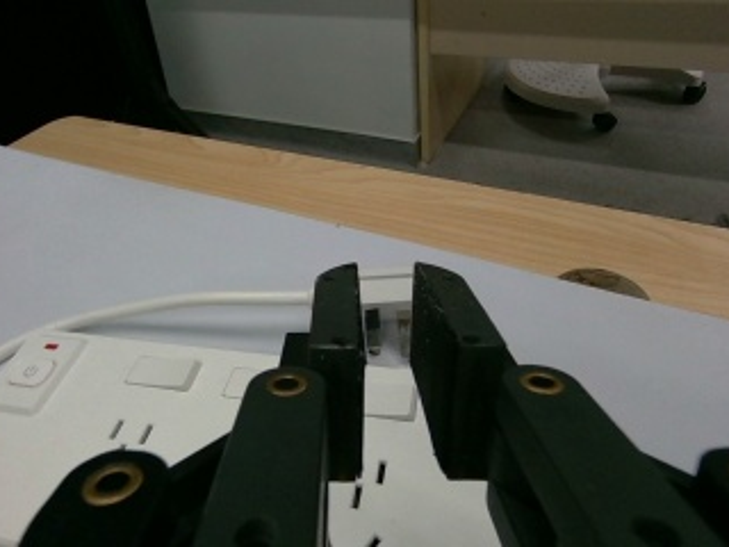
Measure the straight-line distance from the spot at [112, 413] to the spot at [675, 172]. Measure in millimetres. 1536 millimeters
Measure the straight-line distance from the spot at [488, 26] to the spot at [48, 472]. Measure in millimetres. 1305 millimeters
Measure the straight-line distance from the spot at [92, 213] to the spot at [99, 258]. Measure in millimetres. 56 millimeters
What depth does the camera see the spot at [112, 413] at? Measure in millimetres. 184 millimeters
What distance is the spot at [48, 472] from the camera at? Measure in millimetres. 168 millimeters
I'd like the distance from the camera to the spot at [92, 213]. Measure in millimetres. 335 millimeters
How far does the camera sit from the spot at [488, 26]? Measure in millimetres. 1209 millimeters
